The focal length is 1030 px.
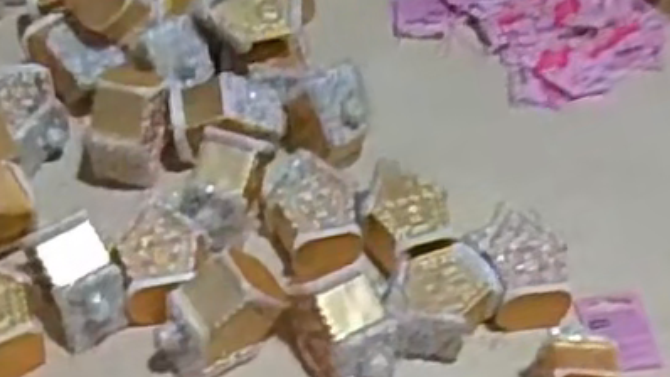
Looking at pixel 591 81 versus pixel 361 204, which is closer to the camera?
pixel 361 204

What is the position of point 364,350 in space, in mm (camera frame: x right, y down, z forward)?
(18, 101, 648)

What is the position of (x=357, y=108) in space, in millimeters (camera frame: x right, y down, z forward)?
(17, -61, 781)

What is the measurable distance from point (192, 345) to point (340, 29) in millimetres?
354

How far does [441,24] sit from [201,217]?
1.030 ft

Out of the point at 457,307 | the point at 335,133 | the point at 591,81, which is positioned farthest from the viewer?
the point at 591,81

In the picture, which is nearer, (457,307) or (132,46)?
(457,307)

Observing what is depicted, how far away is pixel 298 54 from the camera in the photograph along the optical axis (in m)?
0.836

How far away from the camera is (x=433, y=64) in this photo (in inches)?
35.11

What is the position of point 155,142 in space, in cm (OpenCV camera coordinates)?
(-13.6, -3.5, 78.1)

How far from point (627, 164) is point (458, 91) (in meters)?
0.149

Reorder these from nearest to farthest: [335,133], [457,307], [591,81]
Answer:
[457,307], [335,133], [591,81]

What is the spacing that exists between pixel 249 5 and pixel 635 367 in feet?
1.272

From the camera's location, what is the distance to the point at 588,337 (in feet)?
2.155

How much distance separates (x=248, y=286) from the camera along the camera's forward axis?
647 mm

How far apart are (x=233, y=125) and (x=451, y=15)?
0.846ft

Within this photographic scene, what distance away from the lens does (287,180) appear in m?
0.750

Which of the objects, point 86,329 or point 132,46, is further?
point 132,46

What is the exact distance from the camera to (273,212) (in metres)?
0.743

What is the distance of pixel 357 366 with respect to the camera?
2.132 feet

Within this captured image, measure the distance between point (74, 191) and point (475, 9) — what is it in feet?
1.262

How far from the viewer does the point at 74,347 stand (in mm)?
698

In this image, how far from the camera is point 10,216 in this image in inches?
27.98
